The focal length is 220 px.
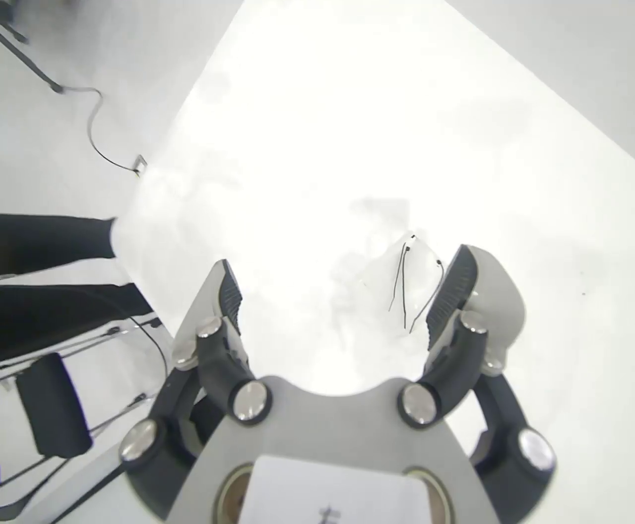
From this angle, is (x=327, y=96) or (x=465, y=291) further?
(x=327, y=96)

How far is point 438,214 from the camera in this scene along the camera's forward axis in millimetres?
242

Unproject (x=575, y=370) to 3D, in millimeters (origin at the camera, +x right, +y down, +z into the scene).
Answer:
(236, 124, 218)

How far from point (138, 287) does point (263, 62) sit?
408mm

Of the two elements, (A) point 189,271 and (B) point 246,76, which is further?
(A) point 189,271

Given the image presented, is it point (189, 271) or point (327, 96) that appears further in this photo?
point (189, 271)

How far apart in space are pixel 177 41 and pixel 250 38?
51.25 inches

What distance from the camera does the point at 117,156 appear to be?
1.281 meters

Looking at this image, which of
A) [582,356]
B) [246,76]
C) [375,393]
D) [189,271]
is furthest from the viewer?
[189,271]

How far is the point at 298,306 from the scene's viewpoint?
30.3 centimetres

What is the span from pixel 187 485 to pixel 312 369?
28.7 cm

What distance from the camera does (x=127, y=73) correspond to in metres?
1.207

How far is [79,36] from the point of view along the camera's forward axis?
1.282m

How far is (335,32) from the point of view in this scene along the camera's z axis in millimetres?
254

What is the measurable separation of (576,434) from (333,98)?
44.4 cm

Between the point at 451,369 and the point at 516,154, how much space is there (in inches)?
9.53

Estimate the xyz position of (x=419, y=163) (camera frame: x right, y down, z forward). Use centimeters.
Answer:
(9.2, -9.0, 24.3)

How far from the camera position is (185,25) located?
1.081 metres

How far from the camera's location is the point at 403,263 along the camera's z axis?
0.257 m

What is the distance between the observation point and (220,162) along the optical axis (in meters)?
0.316

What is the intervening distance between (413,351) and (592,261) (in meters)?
0.193

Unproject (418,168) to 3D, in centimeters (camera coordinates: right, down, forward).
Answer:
(9.0, -8.5, 24.3)

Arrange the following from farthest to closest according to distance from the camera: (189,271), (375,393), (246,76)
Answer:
(189,271), (246,76), (375,393)
